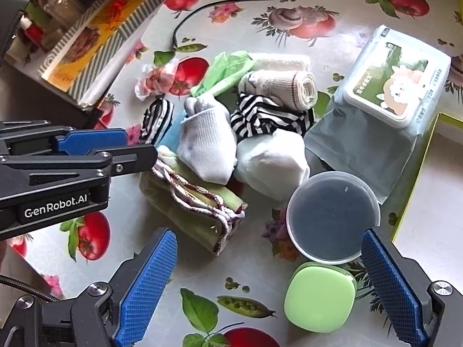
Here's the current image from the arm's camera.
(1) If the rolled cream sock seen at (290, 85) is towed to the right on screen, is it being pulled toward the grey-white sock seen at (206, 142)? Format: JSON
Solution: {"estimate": "no"}
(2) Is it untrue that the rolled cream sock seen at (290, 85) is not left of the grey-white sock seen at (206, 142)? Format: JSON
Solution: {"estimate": "no"}
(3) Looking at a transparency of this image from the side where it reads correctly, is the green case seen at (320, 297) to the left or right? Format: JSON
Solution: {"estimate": "right"}
